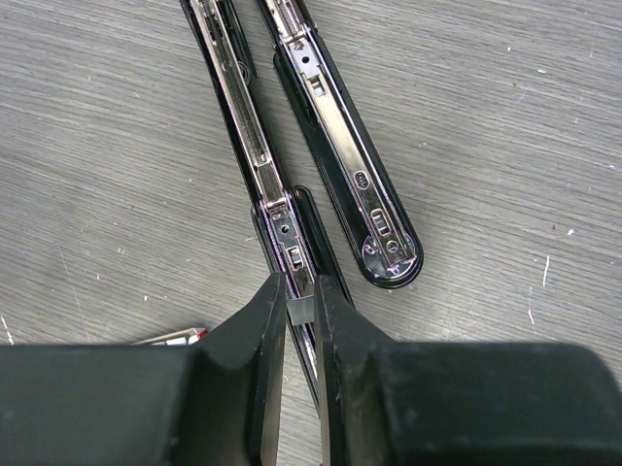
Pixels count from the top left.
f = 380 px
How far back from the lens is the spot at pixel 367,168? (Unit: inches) around 7.6 in
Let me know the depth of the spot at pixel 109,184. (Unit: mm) around 240 mm
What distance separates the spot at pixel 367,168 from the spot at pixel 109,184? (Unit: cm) around 16.3 cm
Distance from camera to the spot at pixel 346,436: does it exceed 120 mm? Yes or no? no
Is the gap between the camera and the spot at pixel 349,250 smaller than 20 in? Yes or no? yes
